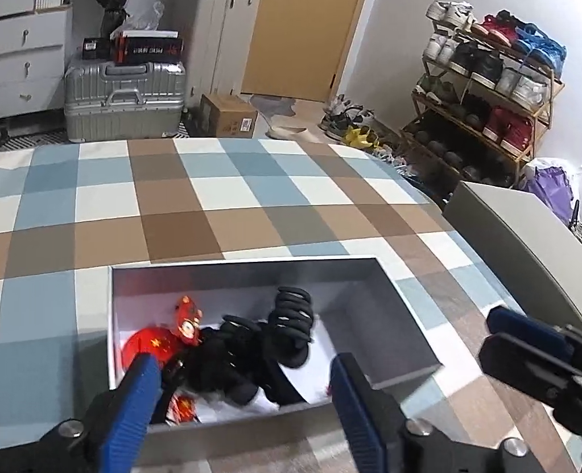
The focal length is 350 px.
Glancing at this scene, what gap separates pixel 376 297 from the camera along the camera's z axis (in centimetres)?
24.5

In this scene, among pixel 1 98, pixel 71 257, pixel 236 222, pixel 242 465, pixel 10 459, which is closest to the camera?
pixel 10 459

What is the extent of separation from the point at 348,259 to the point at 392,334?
60mm

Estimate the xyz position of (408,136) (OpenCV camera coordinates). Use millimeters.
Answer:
(601, -512, 1664)

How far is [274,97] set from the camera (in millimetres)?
2215

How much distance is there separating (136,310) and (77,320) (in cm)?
5.4

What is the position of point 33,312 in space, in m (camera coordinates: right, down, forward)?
(-0.181, 0.050, 0.195)

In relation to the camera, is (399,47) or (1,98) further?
(399,47)

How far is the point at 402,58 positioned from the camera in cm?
189.7

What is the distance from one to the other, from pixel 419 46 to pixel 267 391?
7.079ft

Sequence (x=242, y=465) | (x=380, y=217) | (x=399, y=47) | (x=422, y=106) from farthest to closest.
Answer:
1. (x=399, y=47)
2. (x=422, y=106)
3. (x=380, y=217)
4. (x=242, y=465)

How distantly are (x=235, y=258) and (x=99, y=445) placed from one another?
241 mm

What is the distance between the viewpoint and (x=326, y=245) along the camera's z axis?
350mm

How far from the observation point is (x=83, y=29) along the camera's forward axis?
4.301 ft

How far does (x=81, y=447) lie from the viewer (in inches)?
2.31

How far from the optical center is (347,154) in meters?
0.558

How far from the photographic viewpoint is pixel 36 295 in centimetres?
20.6

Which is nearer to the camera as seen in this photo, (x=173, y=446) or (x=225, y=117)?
(x=173, y=446)

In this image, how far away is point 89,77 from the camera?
3.346 feet

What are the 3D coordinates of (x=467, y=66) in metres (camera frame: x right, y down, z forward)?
(0.761, -0.728, 1.223)

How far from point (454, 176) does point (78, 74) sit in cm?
158.7

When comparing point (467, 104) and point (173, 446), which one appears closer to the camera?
point (173, 446)

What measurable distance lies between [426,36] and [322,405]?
7.068ft
